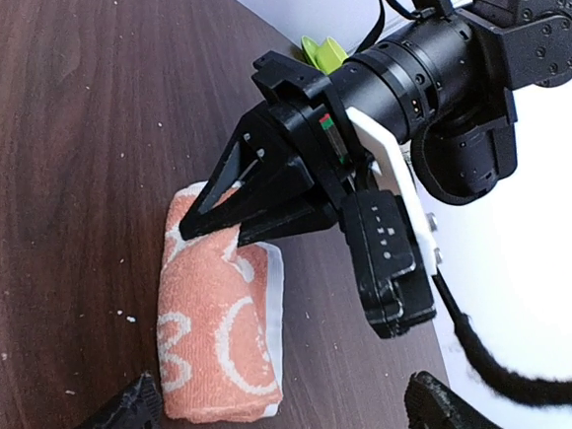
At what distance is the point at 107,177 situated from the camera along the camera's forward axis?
17.8 cm

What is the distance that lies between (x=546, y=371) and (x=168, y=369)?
65.6 centimetres

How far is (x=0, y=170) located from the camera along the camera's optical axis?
12.4cm

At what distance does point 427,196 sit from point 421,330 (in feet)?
0.869

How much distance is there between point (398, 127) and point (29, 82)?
21.8cm

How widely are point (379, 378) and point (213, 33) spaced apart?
17.48 inches

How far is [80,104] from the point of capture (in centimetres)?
17.8

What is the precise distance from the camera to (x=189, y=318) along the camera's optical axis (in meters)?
0.146

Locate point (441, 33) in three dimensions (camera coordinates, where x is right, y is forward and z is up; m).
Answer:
(0.089, 0.157, 0.103)

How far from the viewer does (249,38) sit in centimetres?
43.5

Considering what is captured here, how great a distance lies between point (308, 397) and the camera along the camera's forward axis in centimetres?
23.4

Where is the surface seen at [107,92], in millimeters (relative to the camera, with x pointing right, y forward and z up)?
(-124, 200, 86)

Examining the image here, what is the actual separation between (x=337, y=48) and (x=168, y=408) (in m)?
0.677

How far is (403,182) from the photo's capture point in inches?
4.65

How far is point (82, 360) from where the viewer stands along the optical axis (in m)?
0.125

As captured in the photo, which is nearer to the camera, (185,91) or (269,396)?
(269,396)

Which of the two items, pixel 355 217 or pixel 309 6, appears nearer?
pixel 355 217

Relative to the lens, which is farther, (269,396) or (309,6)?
(309,6)

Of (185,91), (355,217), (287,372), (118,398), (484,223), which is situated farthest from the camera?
(484,223)

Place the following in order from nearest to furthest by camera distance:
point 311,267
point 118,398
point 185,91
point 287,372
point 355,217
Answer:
1. point 118,398
2. point 355,217
3. point 287,372
4. point 185,91
5. point 311,267

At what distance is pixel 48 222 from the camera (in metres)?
0.139

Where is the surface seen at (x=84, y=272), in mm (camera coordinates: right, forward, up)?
(-101, 145, -29)

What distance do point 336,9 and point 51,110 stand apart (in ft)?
2.088
